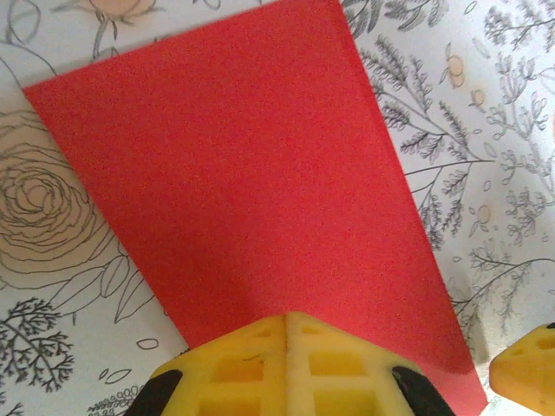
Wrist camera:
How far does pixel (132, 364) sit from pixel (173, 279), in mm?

24 millimetres.

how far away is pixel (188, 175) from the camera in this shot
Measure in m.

0.094 metres.

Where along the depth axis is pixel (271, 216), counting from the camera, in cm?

10.6 centimetres.

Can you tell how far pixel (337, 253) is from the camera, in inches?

4.7 inches.

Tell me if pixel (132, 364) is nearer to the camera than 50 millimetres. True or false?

False.

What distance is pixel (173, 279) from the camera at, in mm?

93 millimetres.

